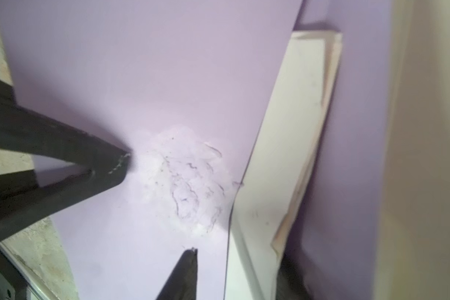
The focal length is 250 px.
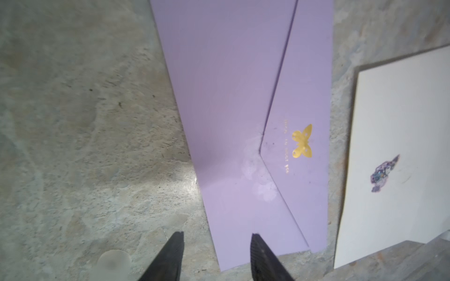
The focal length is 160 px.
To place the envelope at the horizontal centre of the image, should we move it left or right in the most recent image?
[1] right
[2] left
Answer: [2] left
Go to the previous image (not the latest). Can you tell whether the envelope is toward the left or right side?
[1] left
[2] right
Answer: [1] left
